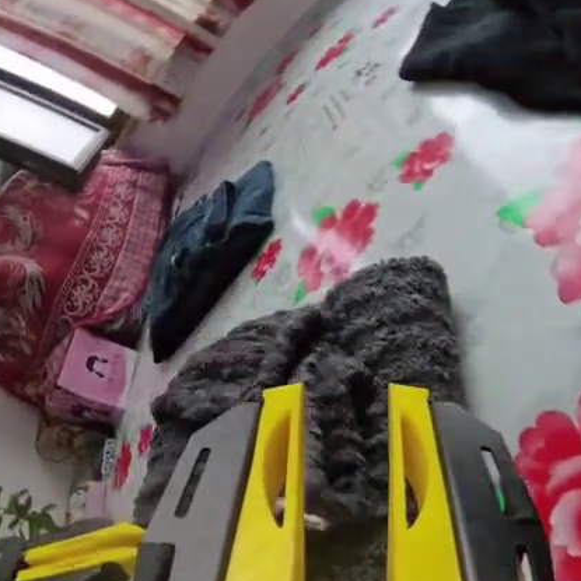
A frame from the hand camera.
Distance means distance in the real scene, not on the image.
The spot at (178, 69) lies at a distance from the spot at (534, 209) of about 194 centimetres.
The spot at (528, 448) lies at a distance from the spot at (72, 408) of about 142 centimetres.
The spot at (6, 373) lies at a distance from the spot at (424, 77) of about 180 centimetres.
